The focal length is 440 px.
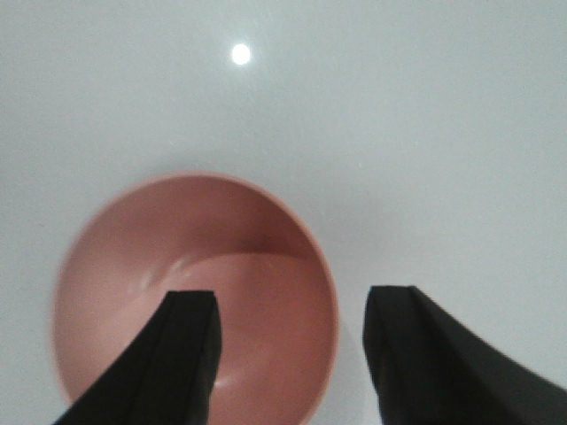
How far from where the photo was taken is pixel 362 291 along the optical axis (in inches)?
9.78

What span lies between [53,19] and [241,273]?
0.711ft

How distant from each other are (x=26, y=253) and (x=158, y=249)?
9.3 centimetres

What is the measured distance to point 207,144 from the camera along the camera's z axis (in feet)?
0.886

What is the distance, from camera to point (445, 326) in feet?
0.297

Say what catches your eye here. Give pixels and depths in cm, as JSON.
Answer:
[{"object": "pink bowl", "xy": [266, 310], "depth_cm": 23.6}]

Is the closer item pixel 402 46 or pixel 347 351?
pixel 347 351

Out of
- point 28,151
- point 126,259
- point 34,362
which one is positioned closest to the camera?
point 126,259

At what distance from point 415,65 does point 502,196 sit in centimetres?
9.4

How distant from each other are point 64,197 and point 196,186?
112mm

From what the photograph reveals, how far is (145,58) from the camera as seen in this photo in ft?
0.939

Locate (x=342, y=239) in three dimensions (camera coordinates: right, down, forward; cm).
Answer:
(3.6, 2.2, 25.4)

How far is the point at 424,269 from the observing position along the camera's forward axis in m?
0.248

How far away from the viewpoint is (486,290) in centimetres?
24.3

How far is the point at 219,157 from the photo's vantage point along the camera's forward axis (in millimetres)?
268

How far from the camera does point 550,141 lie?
0.256 m

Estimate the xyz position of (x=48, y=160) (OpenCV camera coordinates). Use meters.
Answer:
(-0.148, -0.026, 0.280)

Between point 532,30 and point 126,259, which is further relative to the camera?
point 532,30
